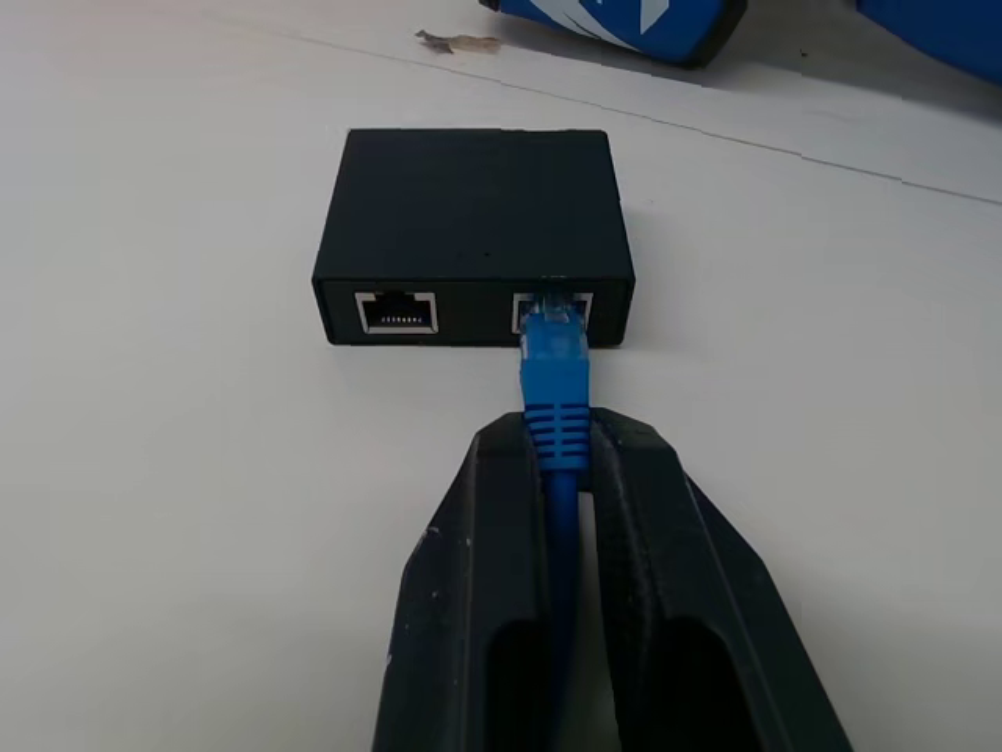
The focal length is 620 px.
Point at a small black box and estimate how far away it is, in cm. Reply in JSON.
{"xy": [472, 220], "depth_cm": 11.1}
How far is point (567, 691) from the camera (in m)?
0.080
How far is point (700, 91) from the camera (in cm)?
19.0
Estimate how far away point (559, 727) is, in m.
0.079
